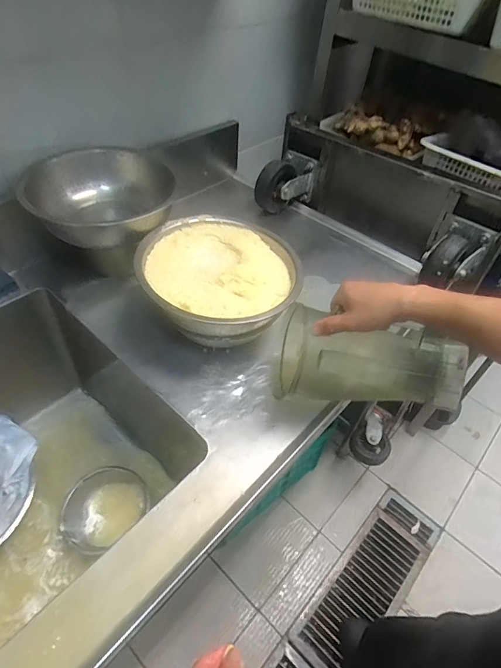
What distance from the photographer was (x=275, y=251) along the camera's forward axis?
2.525 feet

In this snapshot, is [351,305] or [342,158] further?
[342,158]

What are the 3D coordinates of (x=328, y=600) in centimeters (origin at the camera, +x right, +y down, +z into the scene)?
(23.7, 81.5, 122.5)

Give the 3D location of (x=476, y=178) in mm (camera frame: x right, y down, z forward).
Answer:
(560, -385, 991)

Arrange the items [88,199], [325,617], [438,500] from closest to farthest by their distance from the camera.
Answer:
[88,199] < [325,617] < [438,500]

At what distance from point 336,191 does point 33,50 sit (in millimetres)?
759

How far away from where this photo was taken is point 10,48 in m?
0.80

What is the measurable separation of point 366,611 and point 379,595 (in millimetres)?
67

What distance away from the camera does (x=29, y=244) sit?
0.84m

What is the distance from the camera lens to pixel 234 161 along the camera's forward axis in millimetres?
1164

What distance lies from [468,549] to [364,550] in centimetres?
36.8

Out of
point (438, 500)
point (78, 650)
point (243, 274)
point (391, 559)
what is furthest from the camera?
point (438, 500)

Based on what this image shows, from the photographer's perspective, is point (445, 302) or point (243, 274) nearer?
point (445, 302)

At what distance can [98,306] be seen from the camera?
0.80 meters

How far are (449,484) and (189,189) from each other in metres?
1.41

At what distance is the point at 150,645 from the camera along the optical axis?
1121mm

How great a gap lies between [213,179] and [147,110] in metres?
0.25

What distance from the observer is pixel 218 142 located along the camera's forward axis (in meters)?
1.09

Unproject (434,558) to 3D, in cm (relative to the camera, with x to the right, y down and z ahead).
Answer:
(61.3, 74.8, 133.5)

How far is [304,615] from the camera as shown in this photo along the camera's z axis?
1.20 m

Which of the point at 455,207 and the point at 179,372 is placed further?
the point at 455,207

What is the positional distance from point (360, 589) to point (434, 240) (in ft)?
3.52

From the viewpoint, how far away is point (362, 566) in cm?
129.8
